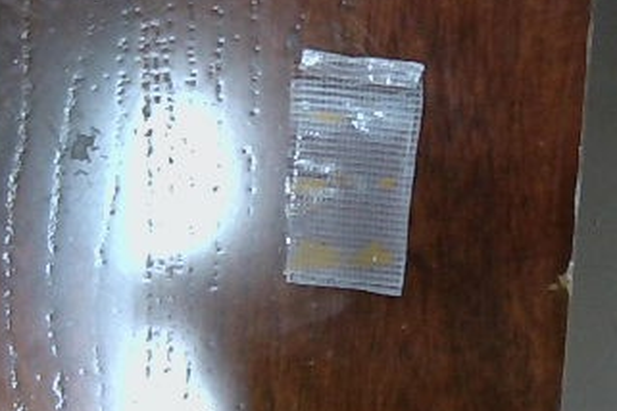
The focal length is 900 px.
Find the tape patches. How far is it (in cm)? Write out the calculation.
Position in the image: (356, 198)
Edges: (336, 286), (361, 59)
Span in the image = sqrt((361 - 336)^2 + (286 - 59)^2) = 228 px
Physical span ≈ 5.9 cm
Depth = focal length * physical span / span in the image = 900 * 5.9 / 228 = 23.3 cm
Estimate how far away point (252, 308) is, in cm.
24.0
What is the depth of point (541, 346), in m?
0.239
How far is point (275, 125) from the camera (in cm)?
23.0
